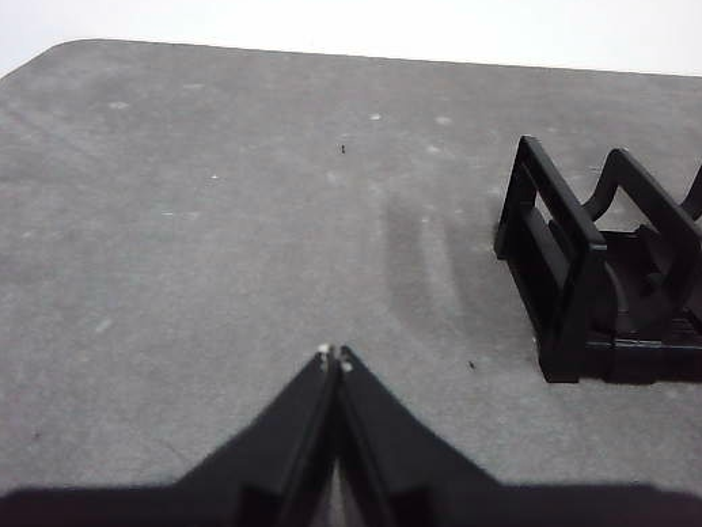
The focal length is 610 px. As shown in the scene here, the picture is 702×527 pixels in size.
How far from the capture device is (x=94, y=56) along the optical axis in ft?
2.194

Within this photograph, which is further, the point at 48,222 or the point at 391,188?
the point at 391,188

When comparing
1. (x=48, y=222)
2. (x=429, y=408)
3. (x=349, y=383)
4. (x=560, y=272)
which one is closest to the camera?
(x=349, y=383)

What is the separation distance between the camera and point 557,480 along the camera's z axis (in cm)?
25.5

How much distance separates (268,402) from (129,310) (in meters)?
0.097

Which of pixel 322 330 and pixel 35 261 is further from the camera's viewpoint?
pixel 35 261

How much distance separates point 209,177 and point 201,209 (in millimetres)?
49

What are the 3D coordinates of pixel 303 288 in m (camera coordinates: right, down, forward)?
(-0.027, 0.014, 0.345)

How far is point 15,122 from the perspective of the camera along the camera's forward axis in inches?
19.79

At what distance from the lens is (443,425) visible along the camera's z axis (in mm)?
273

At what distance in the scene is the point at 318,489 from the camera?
0.344 ft

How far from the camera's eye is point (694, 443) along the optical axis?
27.6cm

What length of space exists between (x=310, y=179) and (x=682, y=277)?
25.9 centimetres

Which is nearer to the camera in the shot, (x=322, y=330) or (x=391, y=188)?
(x=322, y=330)

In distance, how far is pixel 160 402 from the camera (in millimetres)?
270

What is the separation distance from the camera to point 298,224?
1.318ft

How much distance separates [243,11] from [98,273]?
47.6cm

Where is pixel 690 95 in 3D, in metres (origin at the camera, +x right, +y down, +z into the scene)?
(0.372, -0.184, 0.684)

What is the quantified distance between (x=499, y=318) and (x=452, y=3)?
0.496 metres

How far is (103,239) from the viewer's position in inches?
14.53

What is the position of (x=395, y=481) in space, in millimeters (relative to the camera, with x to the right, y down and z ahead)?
(6, 28, 80)

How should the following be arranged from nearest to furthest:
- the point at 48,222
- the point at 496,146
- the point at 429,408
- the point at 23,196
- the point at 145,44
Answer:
1. the point at 429,408
2. the point at 48,222
3. the point at 23,196
4. the point at 496,146
5. the point at 145,44

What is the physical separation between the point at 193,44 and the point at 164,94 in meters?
0.182
